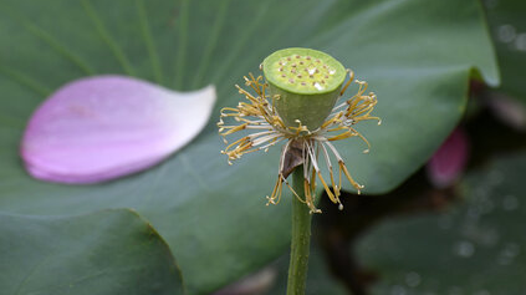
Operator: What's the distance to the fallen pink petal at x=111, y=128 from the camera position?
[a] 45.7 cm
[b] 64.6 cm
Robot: b
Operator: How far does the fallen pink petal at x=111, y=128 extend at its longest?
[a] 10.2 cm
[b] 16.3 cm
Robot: a
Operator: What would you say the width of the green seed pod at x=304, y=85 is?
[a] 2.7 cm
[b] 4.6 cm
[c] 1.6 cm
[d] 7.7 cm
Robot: a
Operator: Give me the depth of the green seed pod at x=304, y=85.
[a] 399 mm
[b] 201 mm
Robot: a
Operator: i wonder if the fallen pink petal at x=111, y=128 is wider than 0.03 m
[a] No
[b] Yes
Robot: b
